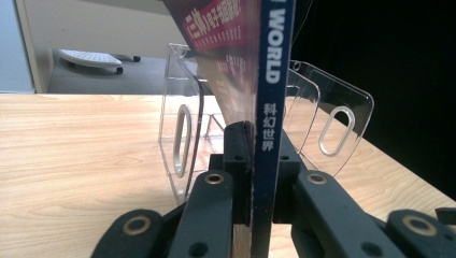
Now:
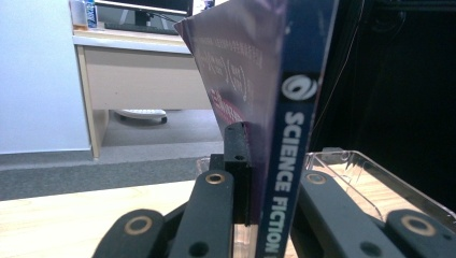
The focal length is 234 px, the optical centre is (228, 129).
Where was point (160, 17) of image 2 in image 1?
out of view
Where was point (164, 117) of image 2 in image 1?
[119, 68]
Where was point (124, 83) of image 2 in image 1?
[72, 19]
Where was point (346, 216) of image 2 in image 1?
on the gripper
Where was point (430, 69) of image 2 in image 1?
[374, 31]
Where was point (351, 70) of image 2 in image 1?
[308, 28]
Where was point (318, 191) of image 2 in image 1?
on the gripper
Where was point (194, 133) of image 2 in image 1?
[152, 86]
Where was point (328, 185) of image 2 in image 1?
on the gripper
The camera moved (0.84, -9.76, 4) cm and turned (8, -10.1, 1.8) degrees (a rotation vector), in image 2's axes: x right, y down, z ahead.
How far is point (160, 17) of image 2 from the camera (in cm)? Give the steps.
Match in image 1: out of view, so can't triangulate
Estimated depth ≈ 170.1 cm
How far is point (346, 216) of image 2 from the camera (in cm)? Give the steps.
Match in image 1: it moves with the camera, so can't triangulate
Estimated depth ≈ 5.8 cm
